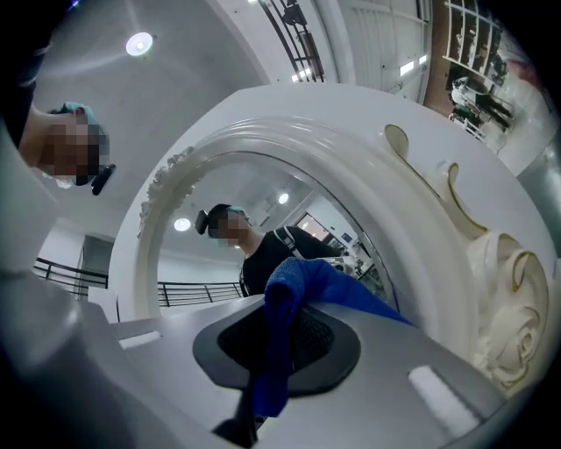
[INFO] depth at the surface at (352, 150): 3.5 inches
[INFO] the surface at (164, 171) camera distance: 10.5 inches
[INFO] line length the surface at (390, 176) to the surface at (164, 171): 17.5 inches
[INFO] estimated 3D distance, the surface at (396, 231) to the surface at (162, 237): 19.4 inches
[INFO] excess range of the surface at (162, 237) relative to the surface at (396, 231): 9.5 inches
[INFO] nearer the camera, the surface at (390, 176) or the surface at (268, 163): the surface at (390, 176)
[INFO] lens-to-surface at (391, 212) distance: 2.9 inches
